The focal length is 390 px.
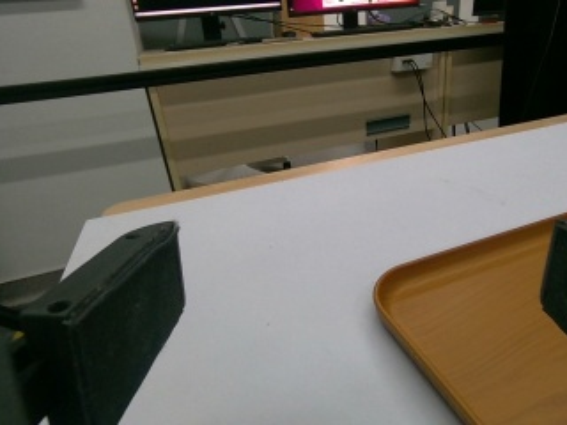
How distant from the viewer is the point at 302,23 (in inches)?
67.83

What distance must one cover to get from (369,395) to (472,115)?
1738mm

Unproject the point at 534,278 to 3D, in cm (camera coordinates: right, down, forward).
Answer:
(15.7, 4.2, 22.5)

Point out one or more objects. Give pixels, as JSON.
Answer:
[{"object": "monitors", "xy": [211, 9]}]

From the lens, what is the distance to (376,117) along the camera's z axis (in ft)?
5.03

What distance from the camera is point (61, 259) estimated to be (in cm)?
137.9

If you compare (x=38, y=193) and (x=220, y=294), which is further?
(x=38, y=193)

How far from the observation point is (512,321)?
197 mm

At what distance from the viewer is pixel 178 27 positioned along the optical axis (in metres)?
1.85

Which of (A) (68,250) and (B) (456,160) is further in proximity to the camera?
(A) (68,250)

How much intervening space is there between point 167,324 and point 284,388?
116 mm

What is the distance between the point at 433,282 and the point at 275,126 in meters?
1.27

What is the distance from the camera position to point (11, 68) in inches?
45.28

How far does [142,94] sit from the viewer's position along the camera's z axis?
1.26 m

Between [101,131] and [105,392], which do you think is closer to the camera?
[105,392]

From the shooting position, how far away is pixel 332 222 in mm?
334

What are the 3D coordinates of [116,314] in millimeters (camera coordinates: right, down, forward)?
(-29, 18, 69)

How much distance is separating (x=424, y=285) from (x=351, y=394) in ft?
0.30
